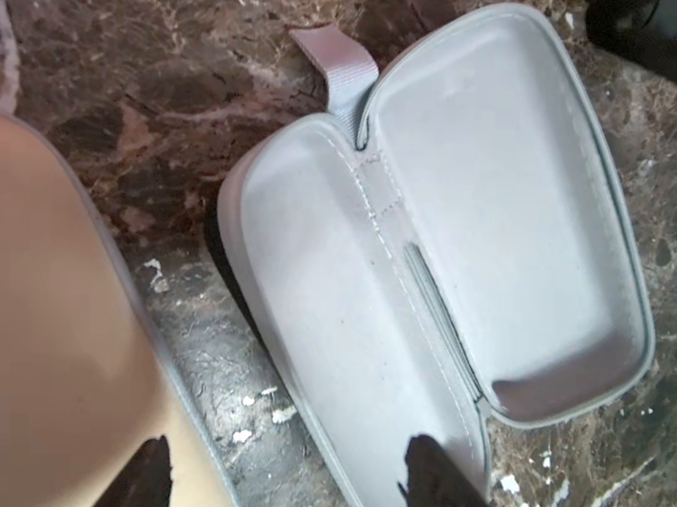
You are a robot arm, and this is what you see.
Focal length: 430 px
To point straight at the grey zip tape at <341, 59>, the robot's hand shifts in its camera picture up.
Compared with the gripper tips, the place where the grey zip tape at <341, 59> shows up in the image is higher.
